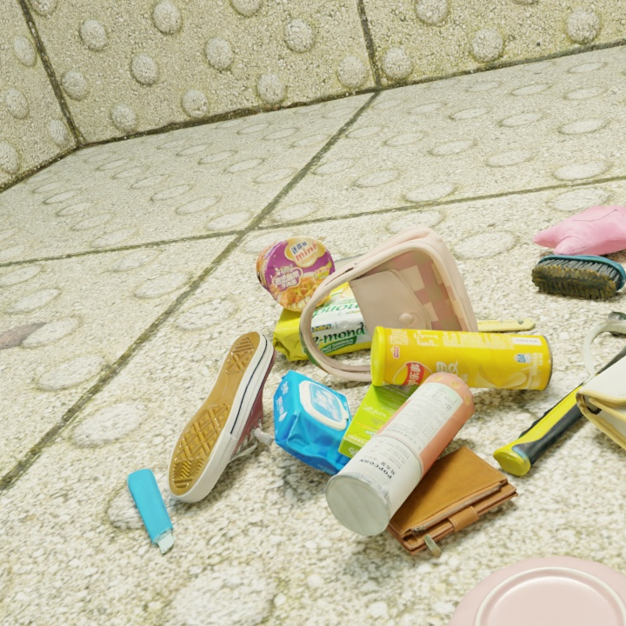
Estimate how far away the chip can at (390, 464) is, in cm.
84.5
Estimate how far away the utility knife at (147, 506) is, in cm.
94.2
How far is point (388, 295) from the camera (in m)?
1.028
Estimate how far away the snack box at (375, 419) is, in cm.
94.5
